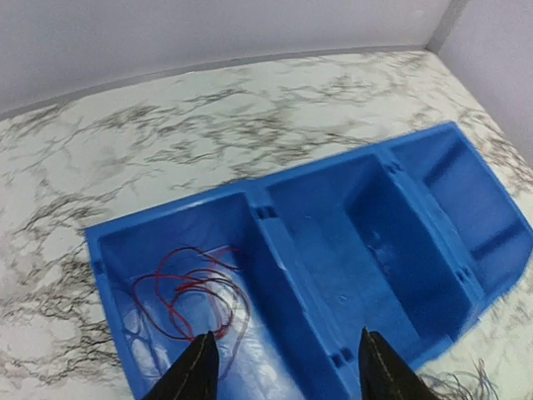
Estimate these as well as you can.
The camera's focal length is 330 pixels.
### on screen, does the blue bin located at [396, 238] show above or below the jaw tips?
Above.

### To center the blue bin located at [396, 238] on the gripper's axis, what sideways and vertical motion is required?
Right: 12.2 centimeters; down: 12.3 centimeters.

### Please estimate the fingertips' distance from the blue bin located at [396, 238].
28.9 centimeters.

